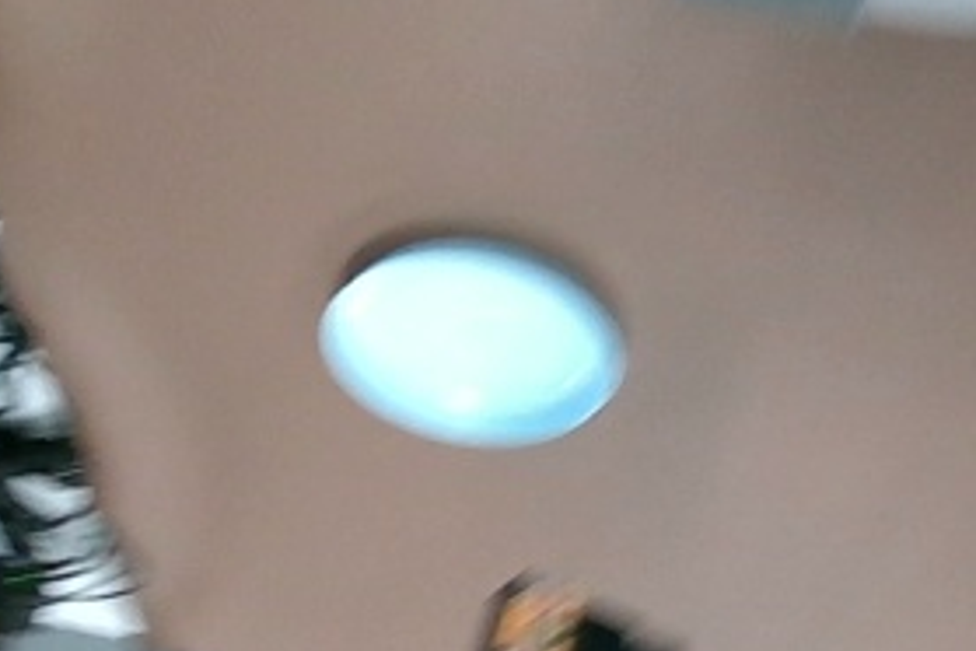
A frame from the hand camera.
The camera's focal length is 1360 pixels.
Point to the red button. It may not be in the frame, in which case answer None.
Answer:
None
The blue plate @ [474, 344]: how wide? Give it in centimeters. It may not be in the frame, in which case answer None.
Answer:
20.1 cm
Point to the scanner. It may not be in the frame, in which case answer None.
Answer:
None
